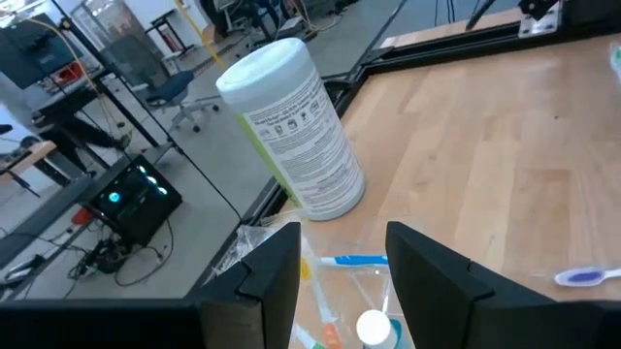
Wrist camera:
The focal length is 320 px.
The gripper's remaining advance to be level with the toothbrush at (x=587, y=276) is 11 centimetres.
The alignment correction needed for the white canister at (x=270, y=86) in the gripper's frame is 5 centimetres to the left and 3 centimetres up.
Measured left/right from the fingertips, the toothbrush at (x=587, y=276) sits 21 centimetres to the right.
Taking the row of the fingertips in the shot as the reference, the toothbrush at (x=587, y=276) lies below it.
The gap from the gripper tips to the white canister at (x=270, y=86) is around 23 centimetres.
